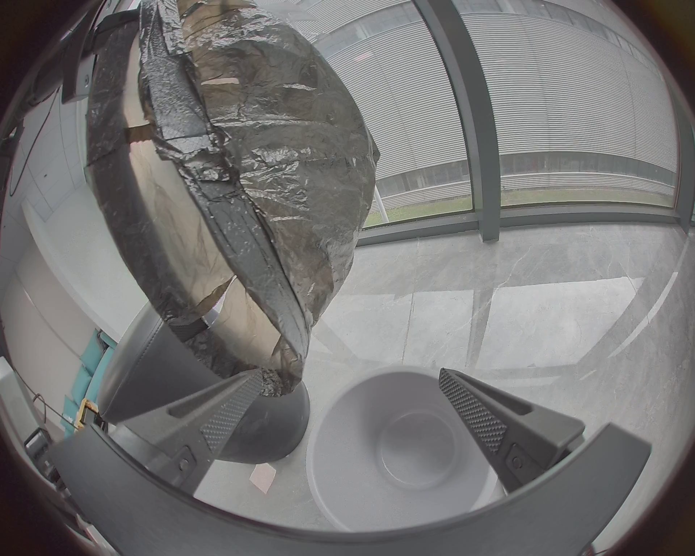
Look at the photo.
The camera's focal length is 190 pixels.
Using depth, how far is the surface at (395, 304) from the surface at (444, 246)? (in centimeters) about 32.8 cm
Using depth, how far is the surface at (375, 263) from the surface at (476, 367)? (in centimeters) about 55.1 cm
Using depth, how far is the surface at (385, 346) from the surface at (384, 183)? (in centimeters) about 63.9 cm
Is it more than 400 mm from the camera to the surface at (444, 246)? yep
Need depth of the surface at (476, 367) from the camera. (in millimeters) about 360 mm
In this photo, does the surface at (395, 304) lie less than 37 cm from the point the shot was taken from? nope
